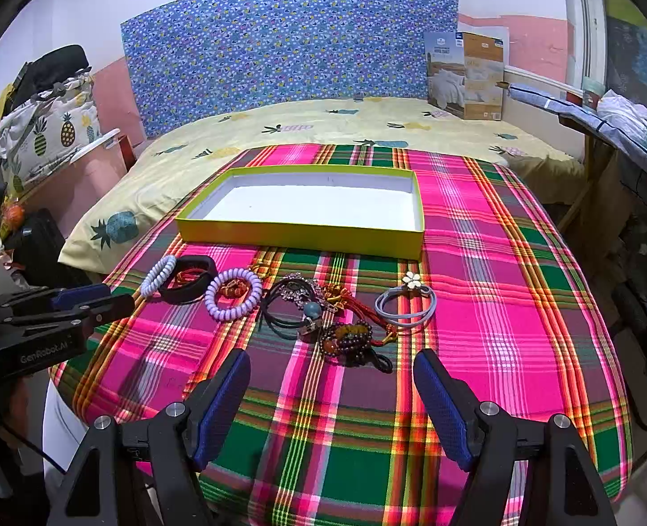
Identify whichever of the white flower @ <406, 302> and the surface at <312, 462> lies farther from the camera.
The white flower @ <406, 302>.
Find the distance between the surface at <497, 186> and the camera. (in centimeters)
Around 38.5 centimeters.
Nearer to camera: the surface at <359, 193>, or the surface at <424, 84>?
The surface at <359, 193>.
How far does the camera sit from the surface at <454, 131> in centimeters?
Around 94.0 centimeters.
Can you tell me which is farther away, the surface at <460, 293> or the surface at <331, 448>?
The surface at <460, 293>.
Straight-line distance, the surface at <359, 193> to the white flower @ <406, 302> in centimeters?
Around 19.3 centimeters.
